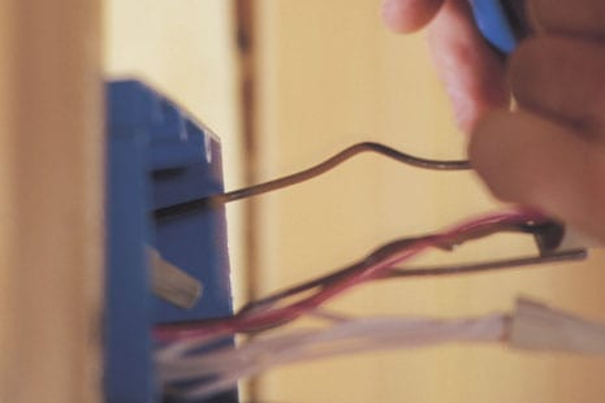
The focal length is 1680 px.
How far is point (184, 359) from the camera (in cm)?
35.0
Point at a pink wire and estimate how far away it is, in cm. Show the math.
Pixel: (341, 285)
Opposite edges: (158, 339), (540, 215)
Size in the image = √((540 - 158)² + (339 - 215)²) = 402 px
Physical size ≈ 8.9 cm
Distance from the camera = focal length · physical size / size in the image = 1680 · 8.9 / 402 = 37.2 cm
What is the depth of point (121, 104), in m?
0.344
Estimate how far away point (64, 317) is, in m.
0.301
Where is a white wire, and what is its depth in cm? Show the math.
Pixel: (316, 347)
Opposite edges: (158, 371), (506, 319)
Size in the image = √((506 - 158)² + (371 - 319)²) = 352 px
Physical size ≈ 7.3 cm
Distance from the camera = focal length · physical size / size in the image = 1680 · 7.3 / 352 = 34.8 cm
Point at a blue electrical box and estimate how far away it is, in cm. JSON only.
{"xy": [132, 303], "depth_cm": 31.8}
